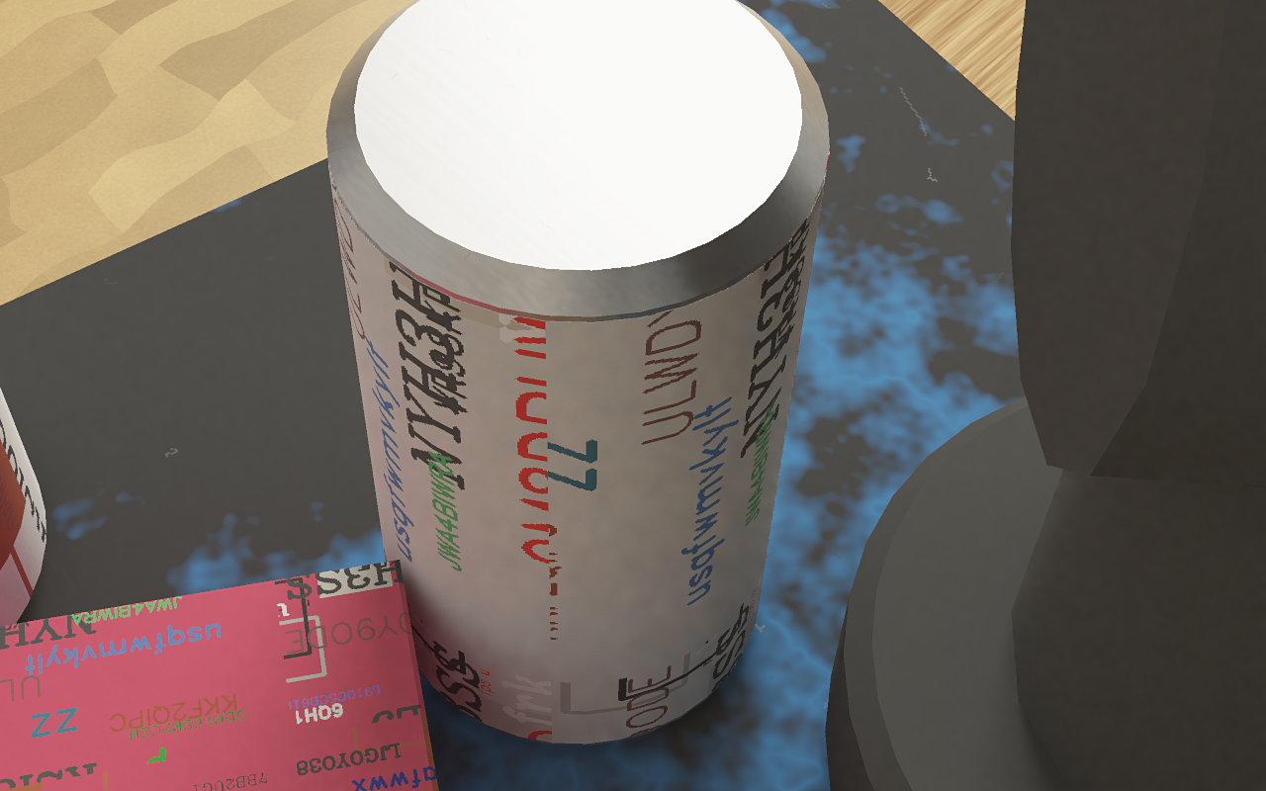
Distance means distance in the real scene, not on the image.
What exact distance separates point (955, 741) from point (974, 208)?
14.9 centimetres

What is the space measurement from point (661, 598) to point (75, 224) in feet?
0.572

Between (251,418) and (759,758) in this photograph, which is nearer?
(759,758)

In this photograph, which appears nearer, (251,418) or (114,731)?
(114,731)

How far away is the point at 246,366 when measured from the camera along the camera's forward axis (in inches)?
14.59

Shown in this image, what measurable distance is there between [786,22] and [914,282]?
3.22 inches

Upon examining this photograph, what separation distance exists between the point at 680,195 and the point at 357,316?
0.051 meters

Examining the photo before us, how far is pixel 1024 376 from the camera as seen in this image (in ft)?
0.727

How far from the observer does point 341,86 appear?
0.816 ft

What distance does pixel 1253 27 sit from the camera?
0.486ft

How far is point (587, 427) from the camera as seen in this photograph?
24.6cm

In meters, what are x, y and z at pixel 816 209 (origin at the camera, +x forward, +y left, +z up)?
(0.244, -0.024, 0.024)

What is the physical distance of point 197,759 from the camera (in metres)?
0.276

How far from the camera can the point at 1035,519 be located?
312 millimetres

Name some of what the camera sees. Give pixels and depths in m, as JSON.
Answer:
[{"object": "can", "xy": [577, 339], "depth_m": 0.231}]

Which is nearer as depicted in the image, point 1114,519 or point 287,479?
point 1114,519

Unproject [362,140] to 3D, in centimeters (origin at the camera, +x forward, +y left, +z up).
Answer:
(23.9, 3.4, 3.2)

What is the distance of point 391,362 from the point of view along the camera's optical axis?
0.253 meters
